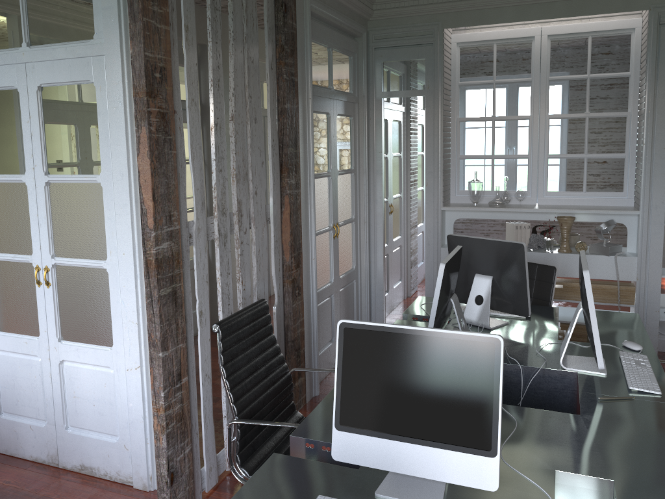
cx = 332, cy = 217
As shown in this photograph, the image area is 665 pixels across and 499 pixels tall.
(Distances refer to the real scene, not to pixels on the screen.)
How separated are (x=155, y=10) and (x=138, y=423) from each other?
6.51ft

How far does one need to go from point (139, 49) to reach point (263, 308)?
4.10 feet

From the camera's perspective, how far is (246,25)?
10.2 feet

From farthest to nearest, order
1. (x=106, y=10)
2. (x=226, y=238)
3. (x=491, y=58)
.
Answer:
1. (x=491, y=58)
2. (x=226, y=238)
3. (x=106, y=10)

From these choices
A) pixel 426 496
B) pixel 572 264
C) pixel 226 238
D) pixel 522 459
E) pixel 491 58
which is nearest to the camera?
pixel 426 496

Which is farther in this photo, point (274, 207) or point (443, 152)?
point (443, 152)

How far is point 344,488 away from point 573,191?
3.78 metres

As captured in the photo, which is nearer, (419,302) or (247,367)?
(247,367)

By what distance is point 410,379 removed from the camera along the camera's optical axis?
5.39 ft

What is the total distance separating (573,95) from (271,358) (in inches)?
136

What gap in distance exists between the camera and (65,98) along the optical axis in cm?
285

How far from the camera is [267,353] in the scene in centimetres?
266

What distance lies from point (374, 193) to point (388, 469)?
3516mm

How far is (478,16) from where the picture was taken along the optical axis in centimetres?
455

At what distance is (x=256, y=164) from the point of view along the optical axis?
3.27 m

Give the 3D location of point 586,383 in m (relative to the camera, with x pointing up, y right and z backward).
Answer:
(-0.69, 1.06, -2.40)

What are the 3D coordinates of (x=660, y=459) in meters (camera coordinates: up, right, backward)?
(-0.77, 1.04, -1.82)

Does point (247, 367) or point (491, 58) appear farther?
point (491, 58)

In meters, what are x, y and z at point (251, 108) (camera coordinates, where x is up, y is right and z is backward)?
(0.61, -0.45, -3.20)

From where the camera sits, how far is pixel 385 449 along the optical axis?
1.66 m

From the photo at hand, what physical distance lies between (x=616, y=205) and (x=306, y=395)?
2896 millimetres

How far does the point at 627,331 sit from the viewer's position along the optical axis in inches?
119

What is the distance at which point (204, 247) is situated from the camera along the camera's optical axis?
9.23 ft
